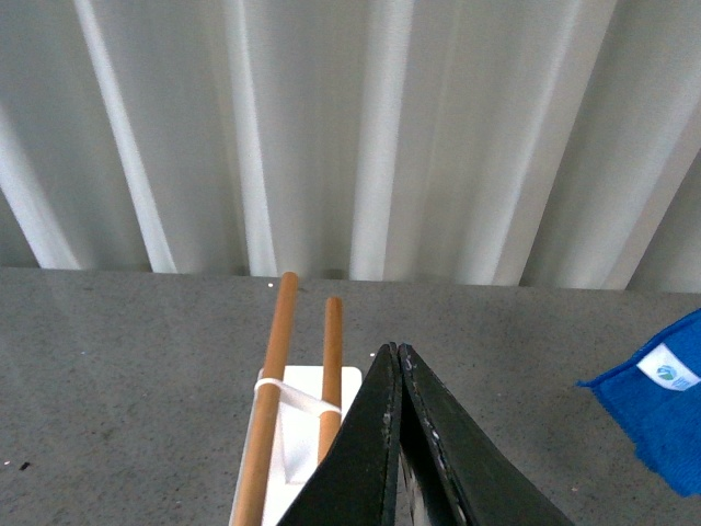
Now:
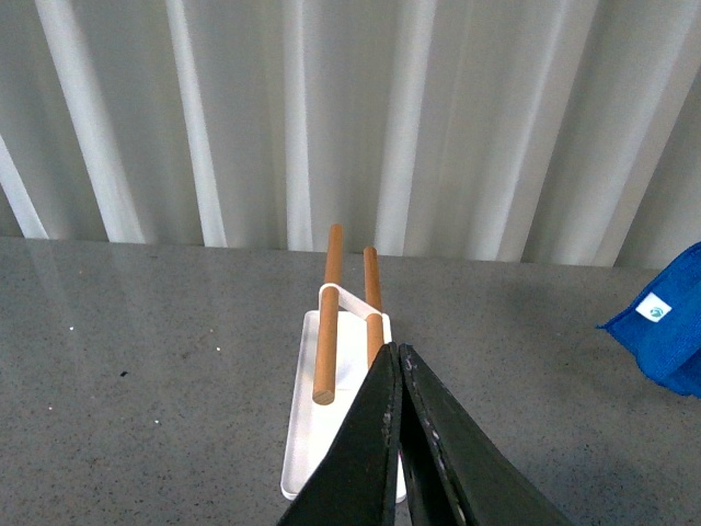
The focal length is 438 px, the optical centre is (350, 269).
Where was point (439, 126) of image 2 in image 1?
[424, 133]
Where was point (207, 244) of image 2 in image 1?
[154, 270]
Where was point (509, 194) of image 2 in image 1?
[508, 212]
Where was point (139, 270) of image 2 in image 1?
[68, 307]
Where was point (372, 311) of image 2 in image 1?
[327, 408]
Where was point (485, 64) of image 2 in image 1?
[481, 55]
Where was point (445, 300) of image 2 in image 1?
[430, 343]
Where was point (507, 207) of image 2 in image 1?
[506, 227]
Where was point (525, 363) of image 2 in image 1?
[525, 434]
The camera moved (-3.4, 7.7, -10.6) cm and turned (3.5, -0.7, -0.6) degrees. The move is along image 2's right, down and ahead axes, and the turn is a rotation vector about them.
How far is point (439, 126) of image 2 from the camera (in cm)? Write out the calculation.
Same point in image 1: (424, 133)
Lens distortion: small
With the camera's turn undone = (424, 133) rotated by (-3.5, 0.7, 0.6) degrees = (429, 162)
Shift in y = 162 - 126 = 36 px
Pixels from centre = 162 - 269 = -107 px
Depth = (focal length * move down - pixels from centre * move ahead) / shift = (438 * 7.7 - (-107) * (-10.6)) / 36 = (3372.6 - 1134.2) / 36 = 2238.4 / 36 = 62.2 cm
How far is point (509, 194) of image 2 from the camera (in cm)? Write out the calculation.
Same point in image 1: (508, 212)
Lens distortion: small
With the camera's turn undone = (508, 212) rotated by (-3.5, 0.7, 0.6) degrees = (514, 241)
Shift in y = 241 - 194 = 47 px
Pixels from centre = 241 - 269 = -28 px
Depth = (focal length * move down - pixels from centre * move ahead) / shift = (438 * 7.7 - (-28) * (-10.6)) / 47 = (3372.6 - 296.8) / 47 = 3075.8 / 47 = 65.4 cm
